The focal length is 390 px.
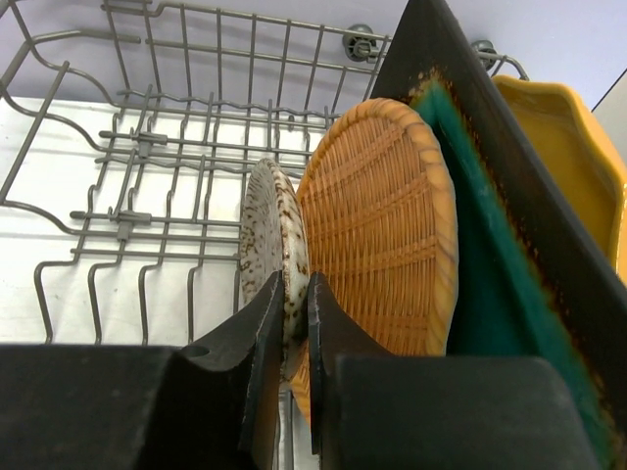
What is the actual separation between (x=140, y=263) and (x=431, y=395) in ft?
0.934

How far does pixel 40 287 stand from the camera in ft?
0.846

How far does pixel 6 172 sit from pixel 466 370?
14.95 inches

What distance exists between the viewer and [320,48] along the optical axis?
35.3cm

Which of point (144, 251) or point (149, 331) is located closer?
point (149, 331)

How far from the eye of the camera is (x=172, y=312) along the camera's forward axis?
267 mm

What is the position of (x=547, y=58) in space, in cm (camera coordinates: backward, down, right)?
(-39.0, -18.8, 24.0)

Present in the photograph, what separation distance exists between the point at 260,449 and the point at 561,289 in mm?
79

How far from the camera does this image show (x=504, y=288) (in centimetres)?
11.0

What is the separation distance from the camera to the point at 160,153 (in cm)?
33.2

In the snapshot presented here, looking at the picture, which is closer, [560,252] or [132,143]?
[560,252]

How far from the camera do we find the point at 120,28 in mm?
320

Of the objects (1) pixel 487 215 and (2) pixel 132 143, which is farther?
(2) pixel 132 143

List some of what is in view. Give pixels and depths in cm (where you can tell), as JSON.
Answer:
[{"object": "speckled plate", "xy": [272, 230]}, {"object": "wicker plate", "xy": [382, 225], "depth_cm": 18.5}, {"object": "dish rack", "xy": [128, 166], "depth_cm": 31.4}]

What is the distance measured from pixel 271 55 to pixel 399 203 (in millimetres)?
247

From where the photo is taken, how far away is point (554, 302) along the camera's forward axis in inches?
3.50

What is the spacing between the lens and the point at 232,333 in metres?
0.087

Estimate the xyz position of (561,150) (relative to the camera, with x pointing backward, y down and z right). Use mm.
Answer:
(-162, -39, 106)
